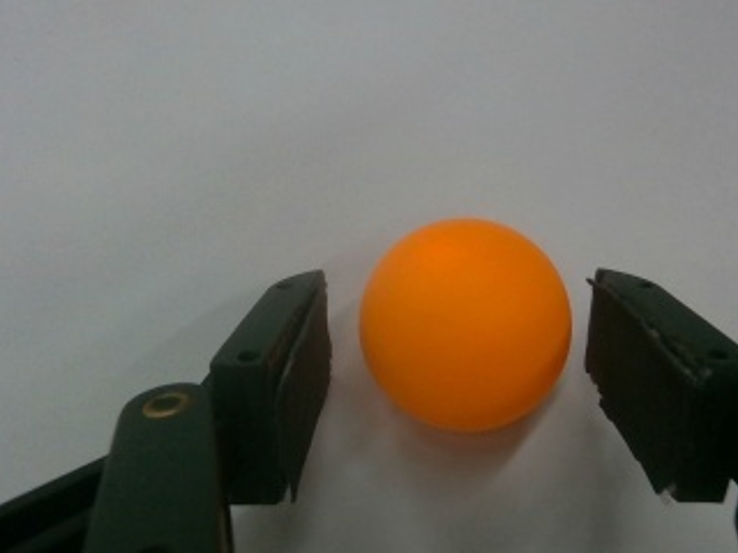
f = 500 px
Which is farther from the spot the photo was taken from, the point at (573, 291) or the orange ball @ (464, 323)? From the camera's viewpoint, the farther of the point at (573, 291) and the orange ball @ (464, 323) is the point at (573, 291).
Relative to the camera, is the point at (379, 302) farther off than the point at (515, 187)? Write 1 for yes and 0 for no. 0
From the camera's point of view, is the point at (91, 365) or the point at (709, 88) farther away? Of the point at (709, 88) and the point at (91, 365), the camera is farther from the point at (709, 88).
